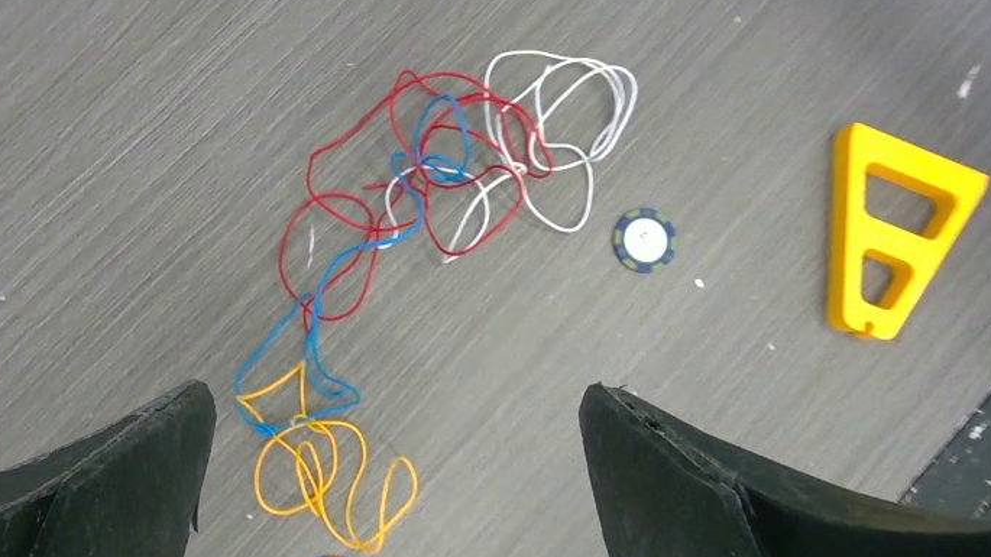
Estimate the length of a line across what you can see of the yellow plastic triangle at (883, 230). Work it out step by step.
Physical span ≈ 12.7 cm
Edge pixels: (843, 330), (917, 148)
Span in pixels = √((917 - 843)² + (330 - 148)²) = 196 px
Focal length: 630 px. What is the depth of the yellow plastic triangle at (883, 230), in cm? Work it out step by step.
Depth = focal length × physical span / span in pixels = 630 × 12.7 / 196 = 40.8 cm
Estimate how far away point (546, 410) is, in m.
0.379
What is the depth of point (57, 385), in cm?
35.3
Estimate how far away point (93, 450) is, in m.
0.098
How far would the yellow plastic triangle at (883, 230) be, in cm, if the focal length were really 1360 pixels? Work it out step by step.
Depth = focal length × physical span / span in pixels = 1360 × 12.7 / 196 = 88.1 cm
